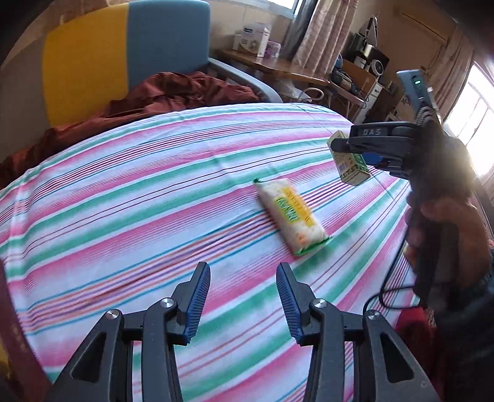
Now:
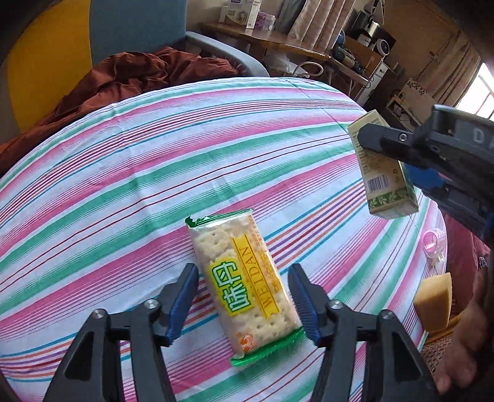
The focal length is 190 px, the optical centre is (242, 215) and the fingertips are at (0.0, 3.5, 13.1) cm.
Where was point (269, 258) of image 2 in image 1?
[303, 201]
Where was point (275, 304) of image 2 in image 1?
[311, 220]
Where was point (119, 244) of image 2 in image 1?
[212, 191]
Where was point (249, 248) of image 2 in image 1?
[291, 193]
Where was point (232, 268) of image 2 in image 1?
[287, 200]
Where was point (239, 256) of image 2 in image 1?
[287, 196]
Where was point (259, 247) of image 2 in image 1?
[297, 194]
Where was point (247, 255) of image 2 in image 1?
[293, 194]
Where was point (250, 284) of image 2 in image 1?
[296, 209]
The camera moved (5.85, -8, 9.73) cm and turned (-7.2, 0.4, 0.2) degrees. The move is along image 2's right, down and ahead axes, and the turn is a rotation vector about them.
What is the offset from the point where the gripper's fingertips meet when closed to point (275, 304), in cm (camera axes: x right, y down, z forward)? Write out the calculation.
Same point in image 1: (311, 220)
Lens distortion: too large to triangulate
Estimated depth: about 11.4 cm
Right of the camera: about 2.2 cm
Down from the camera: about 5.9 cm
Offset = (right, down, depth) - fingertips = (2.2, 5.9, 11.4) - (0.0, 3.5, 13.1) = (2.2, 2.4, -1.7) cm
Would closing now pinch that exact spot? no
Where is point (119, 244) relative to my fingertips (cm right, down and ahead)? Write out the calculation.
Same point in image 1: (212, 191)
Lens distortion: too large to triangulate
Estimated depth: about 12.6 cm
Right of the camera: about -9.8 cm
Down from the camera: about 2.3 cm
Offset = (right, down, depth) - fingertips = (-9.8, 2.3, 12.6) - (0.0, 3.5, 13.1) = (-9.8, -1.2, -0.5) cm
Would closing now pinch that exact spot? no
